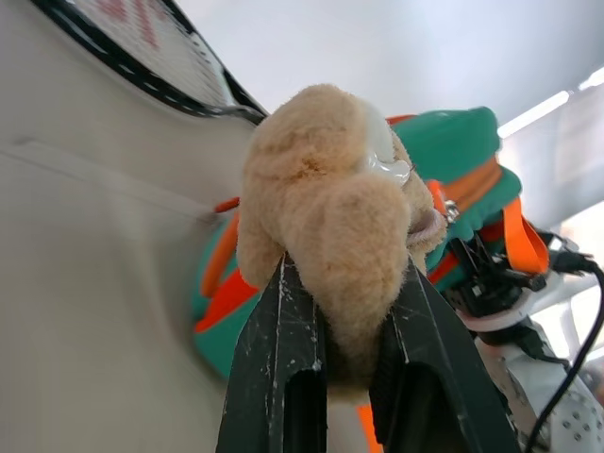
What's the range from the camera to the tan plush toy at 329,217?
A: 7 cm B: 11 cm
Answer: A
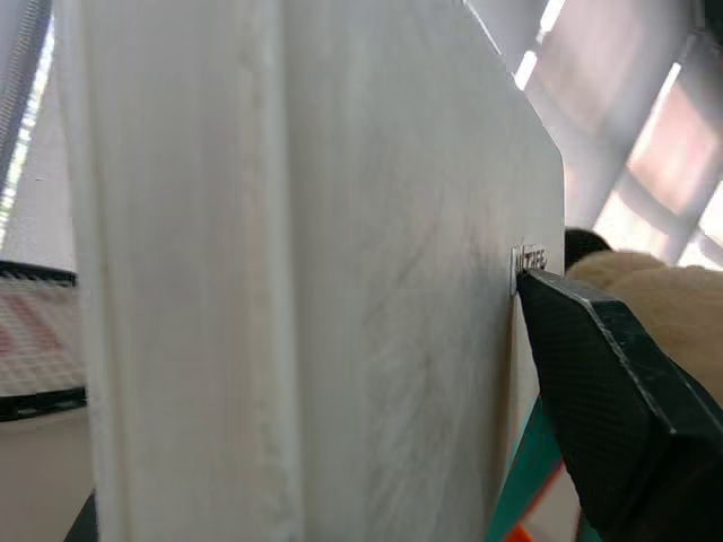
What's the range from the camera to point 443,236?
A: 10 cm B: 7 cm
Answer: B
